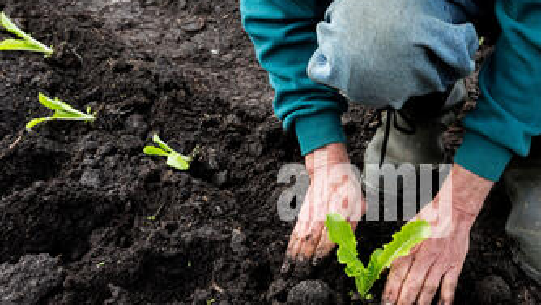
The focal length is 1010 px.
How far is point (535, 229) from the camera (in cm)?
135.6
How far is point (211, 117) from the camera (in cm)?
155.1
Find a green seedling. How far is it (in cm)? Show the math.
Pixel: (378, 257)
Endpoints: (337, 257), (430, 236)
Size in the image = sqrt((430 - 337)^2 + (257 - 236)^2) = 95 px
Physical size: about 11.2 cm
Depth = focal length * physical size / size in the image = 1010 * 11.2 / 95 = 119.1 cm
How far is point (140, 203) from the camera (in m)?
1.381
